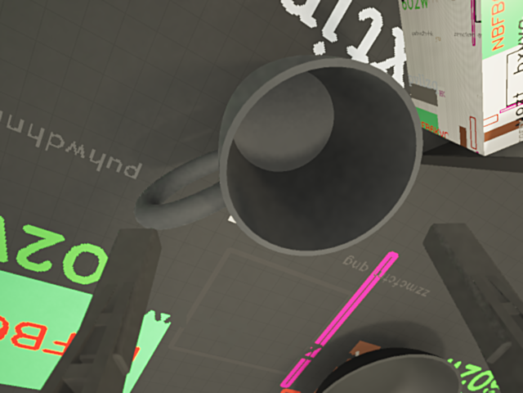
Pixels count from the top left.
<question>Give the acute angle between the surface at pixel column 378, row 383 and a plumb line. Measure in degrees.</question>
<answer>about 90°</answer>
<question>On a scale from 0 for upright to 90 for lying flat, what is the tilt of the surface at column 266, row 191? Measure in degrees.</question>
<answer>about 8°</answer>
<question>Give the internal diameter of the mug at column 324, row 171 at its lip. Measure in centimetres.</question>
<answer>about 6.8 cm</answer>
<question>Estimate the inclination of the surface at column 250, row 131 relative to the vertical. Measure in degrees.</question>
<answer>about 90°</answer>
